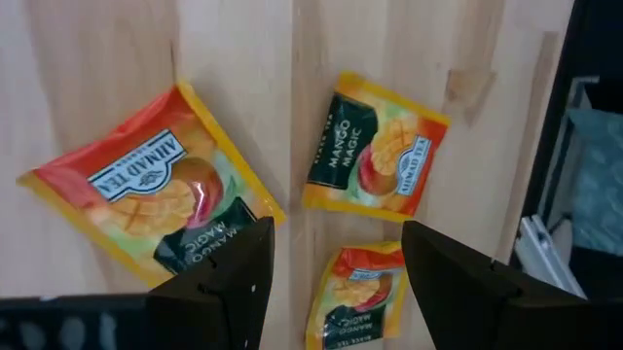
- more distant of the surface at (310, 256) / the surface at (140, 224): The surface at (310, 256).
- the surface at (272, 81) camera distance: 13.1 centimetres.
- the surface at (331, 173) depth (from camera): 15.3 centimetres.
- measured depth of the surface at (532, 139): 22.1 centimetres.
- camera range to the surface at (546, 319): 5.0 centimetres.
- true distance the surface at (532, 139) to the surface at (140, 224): 24.7 centimetres.
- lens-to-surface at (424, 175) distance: 17.7 centimetres.
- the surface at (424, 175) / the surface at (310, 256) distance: 7.8 centimetres.
